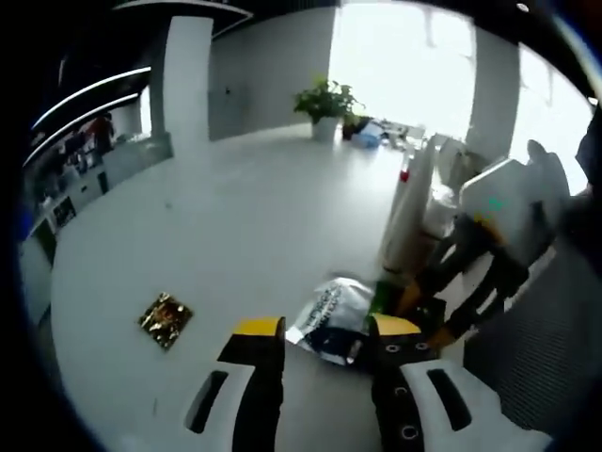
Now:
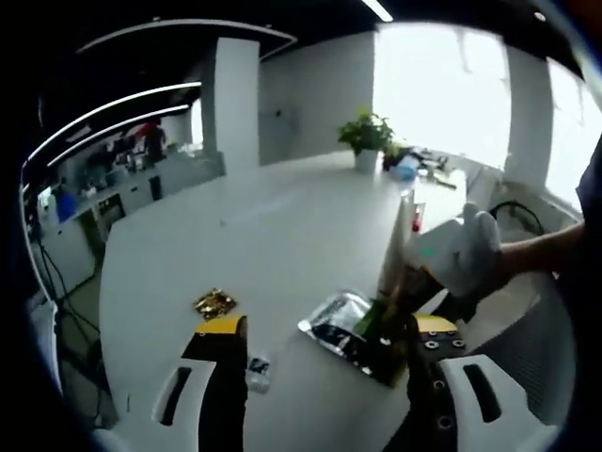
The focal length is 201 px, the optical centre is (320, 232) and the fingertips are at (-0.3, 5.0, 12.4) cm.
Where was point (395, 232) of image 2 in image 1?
[414, 191]
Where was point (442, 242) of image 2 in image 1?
[507, 189]
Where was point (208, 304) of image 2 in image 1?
[156, 319]
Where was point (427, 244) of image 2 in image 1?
[488, 193]
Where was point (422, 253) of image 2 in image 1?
[489, 205]
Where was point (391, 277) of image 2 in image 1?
[404, 250]
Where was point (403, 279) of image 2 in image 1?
[421, 249]
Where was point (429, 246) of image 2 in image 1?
[493, 195]
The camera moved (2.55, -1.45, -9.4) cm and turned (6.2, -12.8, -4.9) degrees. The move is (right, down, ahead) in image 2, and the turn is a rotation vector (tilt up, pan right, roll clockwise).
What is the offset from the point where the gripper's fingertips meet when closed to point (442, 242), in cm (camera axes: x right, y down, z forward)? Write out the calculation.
Same point in image 1: (507, 189)
Lens distortion: too large to triangulate
Depth ≈ 14.4 cm
Right of the camera ≈ 10.1 cm
Down from the camera ≈ 0.9 cm
Offset = (right, down, depth) − fingertips = (10.1, 0.9, 14.4) − (-0.3, 5.0, 12.4) = (10.4, -4.1, 2.0) cm
Would the fingertips close on that exact spot? no
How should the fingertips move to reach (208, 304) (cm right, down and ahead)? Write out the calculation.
Same point in image 1: (156, 319)
Lens distortion: too large to triangulate
Depth ≈ 28.6 cm
Right of the camera ≈ -19.1 cm
Down from the camera ≈ 12.3 cm
Offset = (right, down, depth) − fingertips = (-19.1, 12.3, 28.6) − (-0.3, 5.0, 12.4) = (-18.8, 7.3, 16.2) cm
Would the fingertips close on that exact spot? no
